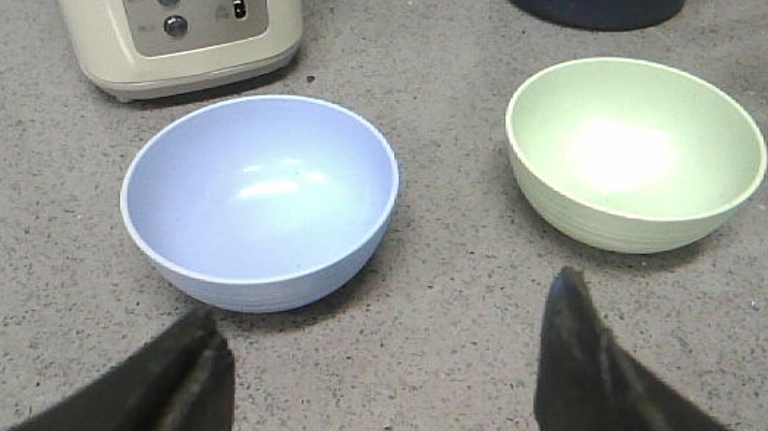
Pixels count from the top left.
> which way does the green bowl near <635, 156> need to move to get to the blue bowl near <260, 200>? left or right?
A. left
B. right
A
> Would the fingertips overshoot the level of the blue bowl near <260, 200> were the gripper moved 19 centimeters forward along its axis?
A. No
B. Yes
A
